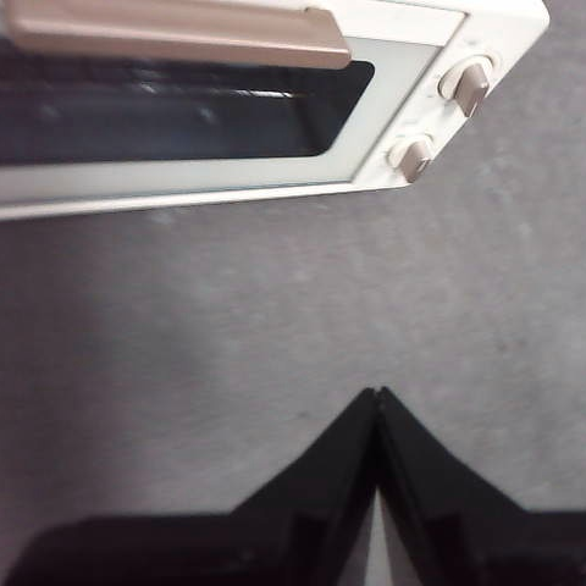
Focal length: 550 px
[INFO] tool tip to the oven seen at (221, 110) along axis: 22.5 cm.
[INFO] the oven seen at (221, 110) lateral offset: Left: 8.8 cm.
